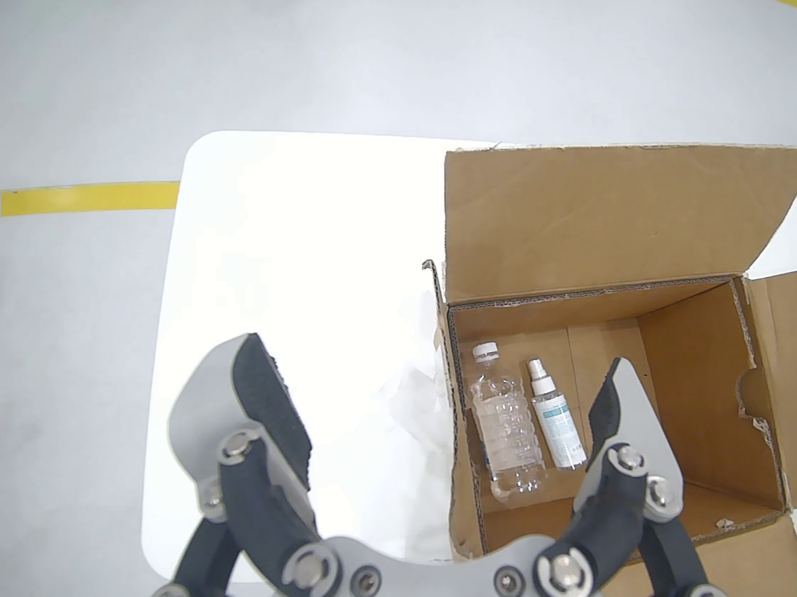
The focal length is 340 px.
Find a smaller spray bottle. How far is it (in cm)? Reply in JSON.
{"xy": [550, 407], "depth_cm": 41.5}
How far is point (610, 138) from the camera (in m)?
1.281
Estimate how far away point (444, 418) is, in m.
0.437
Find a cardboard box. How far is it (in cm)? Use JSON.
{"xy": [579, 258], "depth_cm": 28.2}
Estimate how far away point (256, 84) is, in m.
1.164
